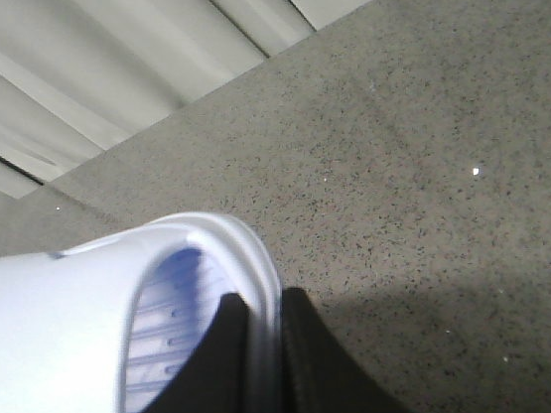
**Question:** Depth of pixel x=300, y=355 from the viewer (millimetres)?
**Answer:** 84 millimetres

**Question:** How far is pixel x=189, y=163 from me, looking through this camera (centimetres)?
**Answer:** 61.1 centimetres

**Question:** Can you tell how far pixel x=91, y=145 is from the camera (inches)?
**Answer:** 32.4 inches

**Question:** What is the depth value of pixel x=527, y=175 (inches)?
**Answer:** 12.0 inches

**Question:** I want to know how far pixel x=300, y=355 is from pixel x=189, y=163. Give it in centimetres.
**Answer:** 54.5 centimetres

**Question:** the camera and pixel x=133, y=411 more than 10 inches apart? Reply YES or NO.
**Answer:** NO

